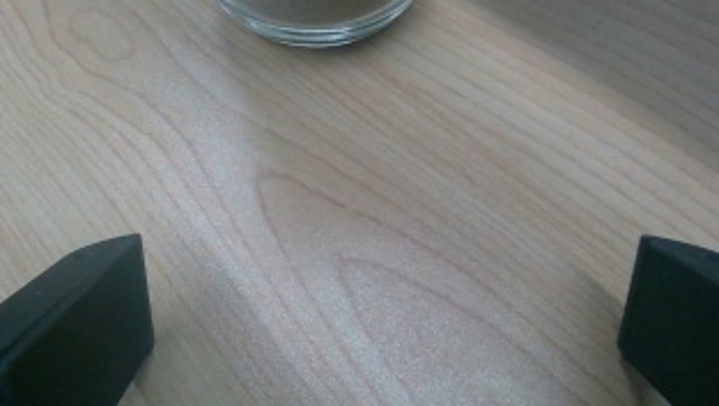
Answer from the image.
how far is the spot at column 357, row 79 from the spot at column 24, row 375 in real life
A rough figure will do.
4 inches
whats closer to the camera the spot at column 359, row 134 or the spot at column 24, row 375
the spot at column 24, row 375
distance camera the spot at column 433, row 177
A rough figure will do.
4 inches
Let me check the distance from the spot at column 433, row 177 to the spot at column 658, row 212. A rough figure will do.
2 inches
